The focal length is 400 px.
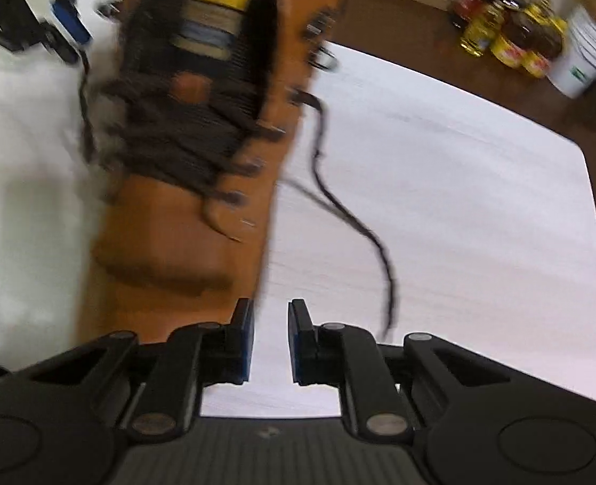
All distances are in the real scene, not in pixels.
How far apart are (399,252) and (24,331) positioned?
0.279 metres

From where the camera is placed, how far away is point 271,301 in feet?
0.860

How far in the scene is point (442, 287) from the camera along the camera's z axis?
0.946 feet

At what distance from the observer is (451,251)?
302mm

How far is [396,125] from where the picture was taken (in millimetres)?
337

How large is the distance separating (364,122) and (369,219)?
0.093 m

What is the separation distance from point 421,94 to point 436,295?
0.200 metres

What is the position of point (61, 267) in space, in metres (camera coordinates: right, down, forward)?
(-0.166, 0.020, 0.242)

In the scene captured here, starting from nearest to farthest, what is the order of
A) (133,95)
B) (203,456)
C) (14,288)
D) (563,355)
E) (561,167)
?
1. (203,456)
2. (133,95)
3. (14,288)
4. (563,355)
5. (561,167)

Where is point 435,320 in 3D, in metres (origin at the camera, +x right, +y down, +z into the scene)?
(0.102, 0.059, 0.277)

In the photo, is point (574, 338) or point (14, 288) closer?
point (14, 288)

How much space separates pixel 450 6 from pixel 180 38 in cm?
191.0

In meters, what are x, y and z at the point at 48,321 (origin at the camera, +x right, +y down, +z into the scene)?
(-0.168, 0.057, 0.227)

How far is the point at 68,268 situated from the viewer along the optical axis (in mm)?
243

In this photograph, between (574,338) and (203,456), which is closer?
(203,456)

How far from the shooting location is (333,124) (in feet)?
1.056

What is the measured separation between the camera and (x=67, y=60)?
25.0 centimetres

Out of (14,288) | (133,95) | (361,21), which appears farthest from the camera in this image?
(361,21)

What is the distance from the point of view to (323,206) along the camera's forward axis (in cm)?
29.4

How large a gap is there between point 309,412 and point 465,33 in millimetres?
1748

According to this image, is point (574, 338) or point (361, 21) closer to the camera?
point (574, 338)

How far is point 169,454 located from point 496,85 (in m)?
1.747

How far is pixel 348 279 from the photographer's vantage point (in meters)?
0.278
